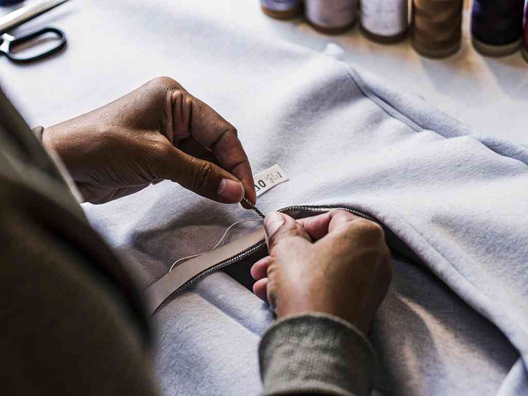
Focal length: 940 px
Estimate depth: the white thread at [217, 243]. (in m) 0.671
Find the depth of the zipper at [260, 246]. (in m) 0.654
